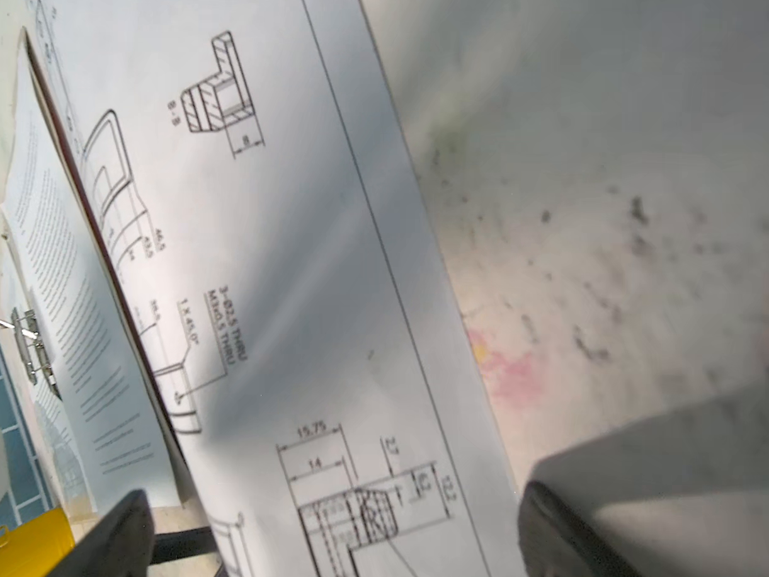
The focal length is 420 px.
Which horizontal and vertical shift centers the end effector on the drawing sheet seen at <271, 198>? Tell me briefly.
Move the gripper 1 centimetre to the left and 5 centimetres up.
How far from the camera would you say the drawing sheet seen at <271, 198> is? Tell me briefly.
It's roughly 11 centimetres from the lens.
